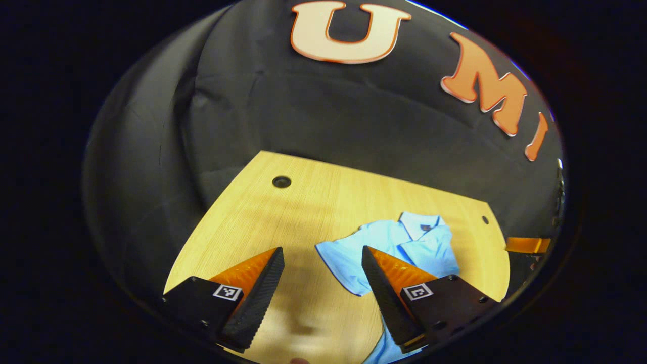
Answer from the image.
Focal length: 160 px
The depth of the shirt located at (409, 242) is 31.5 centimeters.
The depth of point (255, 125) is 45.3 centimeters.
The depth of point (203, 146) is 41.8 centimeters.
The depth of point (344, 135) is 44.3 centimeters.
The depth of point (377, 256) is 12.3 centimeters.
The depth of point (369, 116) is 38.3 centimeters.
